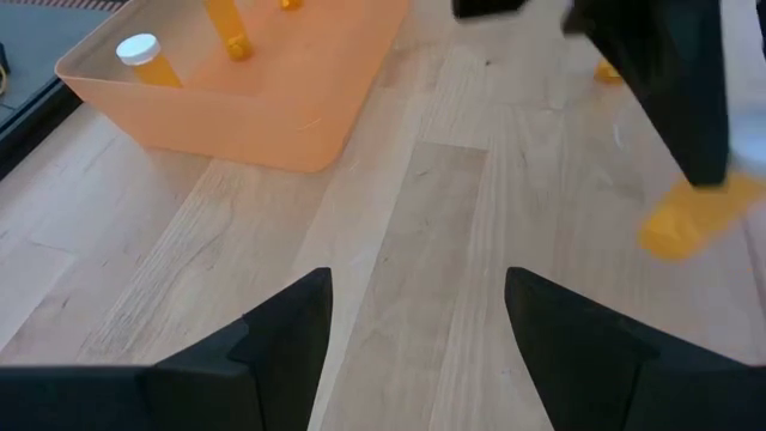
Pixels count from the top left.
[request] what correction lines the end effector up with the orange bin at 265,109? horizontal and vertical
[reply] 3.0in to the left, then 1.6in up
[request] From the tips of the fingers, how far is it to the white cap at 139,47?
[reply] 10.3in
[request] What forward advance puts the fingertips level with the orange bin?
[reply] 4.7in
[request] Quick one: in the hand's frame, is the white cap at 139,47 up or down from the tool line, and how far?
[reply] 3.0in up
